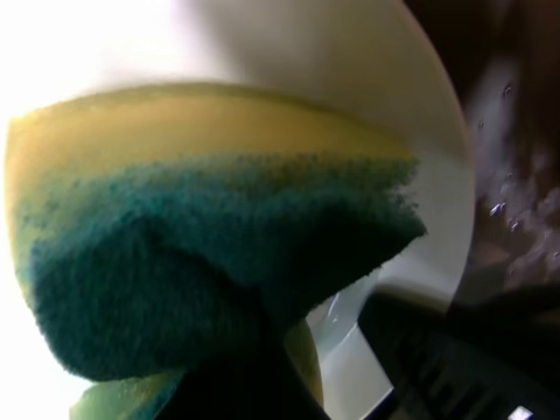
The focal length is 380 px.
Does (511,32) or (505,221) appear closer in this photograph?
(511,32)

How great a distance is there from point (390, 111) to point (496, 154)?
42mm

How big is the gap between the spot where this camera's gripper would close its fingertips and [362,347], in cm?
6.1

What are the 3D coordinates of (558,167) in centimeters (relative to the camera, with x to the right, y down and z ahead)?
(8.8, -1.3, 12.7)

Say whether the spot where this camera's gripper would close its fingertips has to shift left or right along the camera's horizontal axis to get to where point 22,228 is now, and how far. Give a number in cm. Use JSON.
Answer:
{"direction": "left", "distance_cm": 4.2}

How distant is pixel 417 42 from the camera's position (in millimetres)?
84

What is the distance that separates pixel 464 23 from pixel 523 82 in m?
0.028

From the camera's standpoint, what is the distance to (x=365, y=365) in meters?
0.142

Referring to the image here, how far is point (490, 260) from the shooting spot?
0.143 m

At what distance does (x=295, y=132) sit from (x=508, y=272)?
4.54 inches

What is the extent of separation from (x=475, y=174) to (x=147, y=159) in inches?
3.68

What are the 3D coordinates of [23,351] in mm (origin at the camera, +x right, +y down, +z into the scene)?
(-68, 37, 93)

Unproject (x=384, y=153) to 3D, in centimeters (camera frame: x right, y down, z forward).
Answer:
(2.5, -1.4, 9.5)

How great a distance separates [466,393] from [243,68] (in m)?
0.105

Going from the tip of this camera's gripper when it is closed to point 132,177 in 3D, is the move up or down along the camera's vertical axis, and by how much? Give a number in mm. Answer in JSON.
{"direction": "up", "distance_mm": 40}

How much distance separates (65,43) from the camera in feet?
0.203

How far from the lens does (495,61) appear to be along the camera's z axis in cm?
9.6

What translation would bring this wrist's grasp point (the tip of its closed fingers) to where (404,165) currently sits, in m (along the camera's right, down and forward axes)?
(0.041, -0.045, 0.005)

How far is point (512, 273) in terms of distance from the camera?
15.3 centimetres

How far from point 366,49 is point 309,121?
0.019 metres

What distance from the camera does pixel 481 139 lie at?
109 millimetres

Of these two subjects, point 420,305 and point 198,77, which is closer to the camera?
point 198,77

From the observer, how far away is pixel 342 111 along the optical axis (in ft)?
0.295

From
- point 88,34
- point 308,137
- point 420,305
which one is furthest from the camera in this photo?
point 420,305

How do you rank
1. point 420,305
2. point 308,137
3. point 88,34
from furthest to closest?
point 420,305 → point 308,137 → point 88,34

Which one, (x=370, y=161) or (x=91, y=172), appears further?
(x=370, y=161)

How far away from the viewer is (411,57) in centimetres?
8.5
